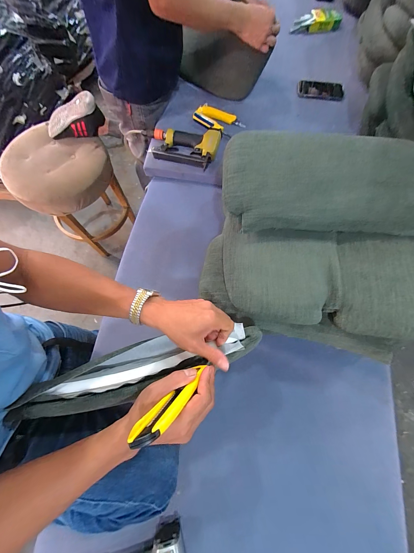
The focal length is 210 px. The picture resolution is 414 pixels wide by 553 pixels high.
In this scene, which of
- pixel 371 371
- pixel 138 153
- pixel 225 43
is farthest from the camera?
pixel 138 153

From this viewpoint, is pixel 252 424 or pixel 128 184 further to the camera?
pixel 128 184

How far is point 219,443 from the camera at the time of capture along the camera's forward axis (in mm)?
481

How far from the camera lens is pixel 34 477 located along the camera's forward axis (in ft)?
0.793

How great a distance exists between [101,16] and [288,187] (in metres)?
0.666

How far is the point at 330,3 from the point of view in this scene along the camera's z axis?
3.073 feet

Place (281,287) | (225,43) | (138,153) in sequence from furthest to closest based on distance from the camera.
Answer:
(138,153), (225,43), (281,287)

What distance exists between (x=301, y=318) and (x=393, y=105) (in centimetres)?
62.3

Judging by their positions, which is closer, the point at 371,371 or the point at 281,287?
the point at 281,287

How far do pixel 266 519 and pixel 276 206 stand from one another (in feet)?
2.138

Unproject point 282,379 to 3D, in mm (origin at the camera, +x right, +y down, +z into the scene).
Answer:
(187, 257, 520)

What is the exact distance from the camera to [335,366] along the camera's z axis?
524 mm

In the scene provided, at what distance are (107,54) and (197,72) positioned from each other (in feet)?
0.943

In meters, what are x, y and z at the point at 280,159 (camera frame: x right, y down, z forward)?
(0.145, -0.229, 0.426)

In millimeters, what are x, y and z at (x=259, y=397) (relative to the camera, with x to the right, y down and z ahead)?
(129, 297, 509)

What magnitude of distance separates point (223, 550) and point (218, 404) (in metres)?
0.267

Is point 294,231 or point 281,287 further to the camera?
point 294,231

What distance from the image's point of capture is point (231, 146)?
0.444 meters

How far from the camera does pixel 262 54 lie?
0.657 metres

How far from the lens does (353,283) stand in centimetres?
42.3

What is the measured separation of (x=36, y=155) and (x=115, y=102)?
1.785 ft

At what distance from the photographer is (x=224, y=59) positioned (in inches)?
26.98

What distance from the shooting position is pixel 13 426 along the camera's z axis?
341mm
